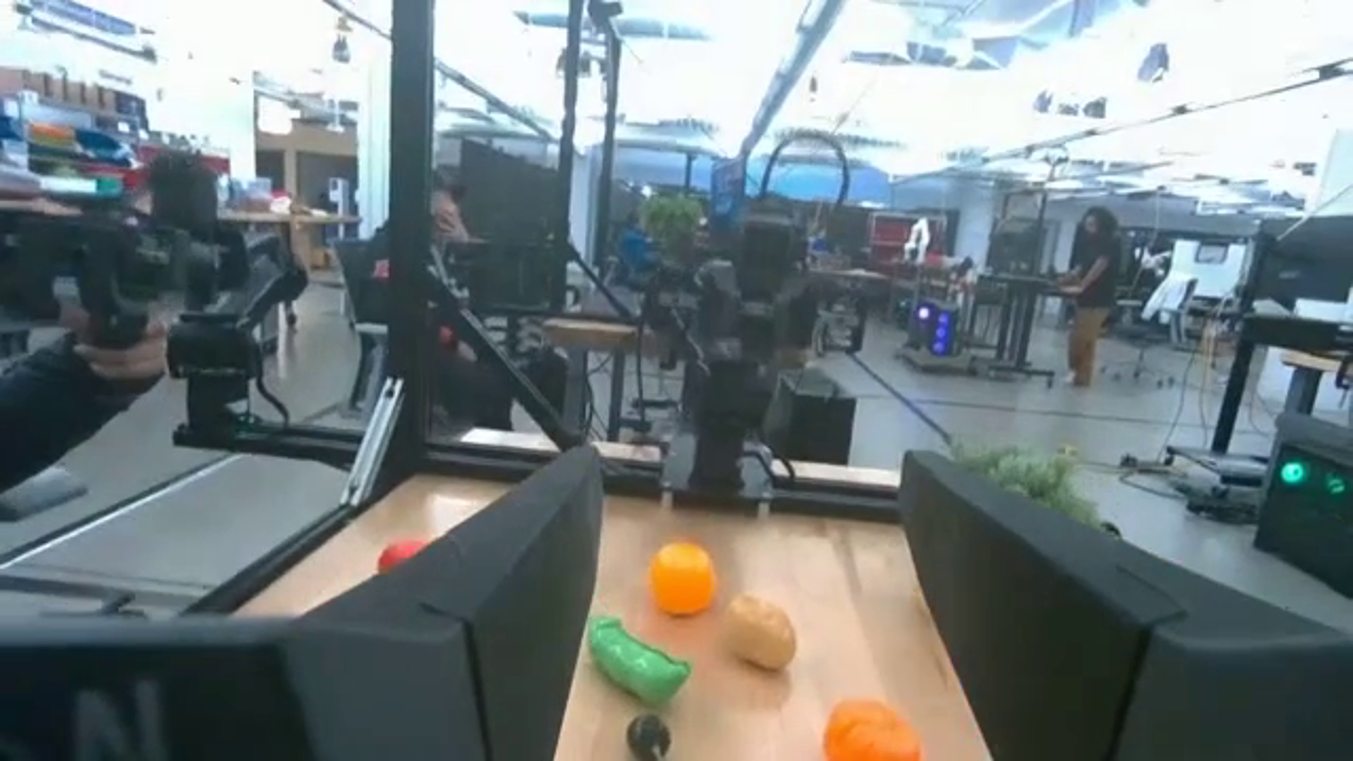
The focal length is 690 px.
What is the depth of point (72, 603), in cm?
184.2
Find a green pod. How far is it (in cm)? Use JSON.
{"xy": [637, 658], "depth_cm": 44.1}
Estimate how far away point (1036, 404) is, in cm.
455.7
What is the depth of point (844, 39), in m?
4.69
